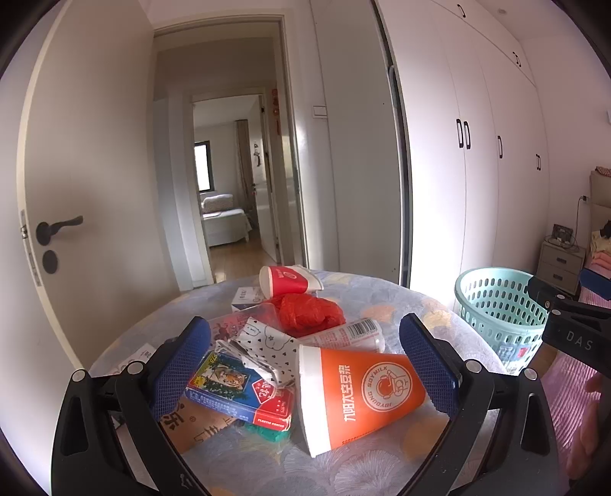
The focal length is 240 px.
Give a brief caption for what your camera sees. Gripper over a cluttered round table
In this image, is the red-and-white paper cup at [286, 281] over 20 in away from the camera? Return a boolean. False
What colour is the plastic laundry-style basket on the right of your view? The basket is a pale mint green.
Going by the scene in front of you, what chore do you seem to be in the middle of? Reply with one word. Tidying
